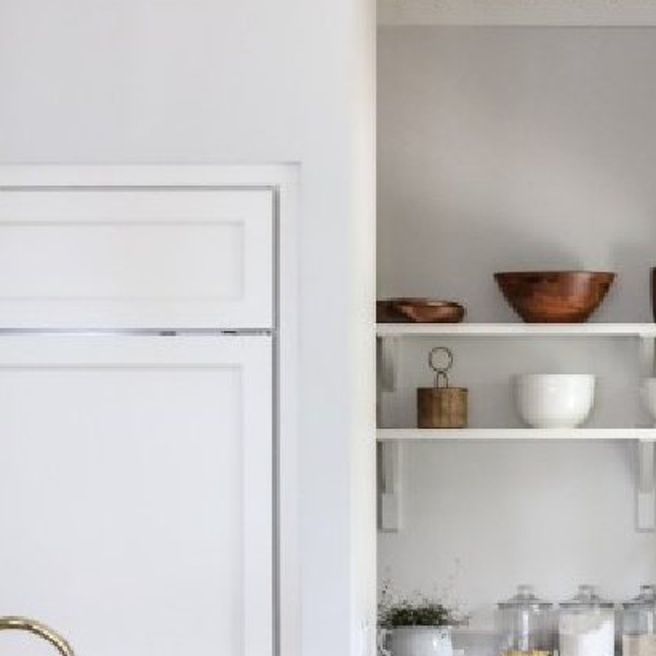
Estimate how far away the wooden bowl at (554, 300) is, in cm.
742.6
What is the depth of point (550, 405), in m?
7.45
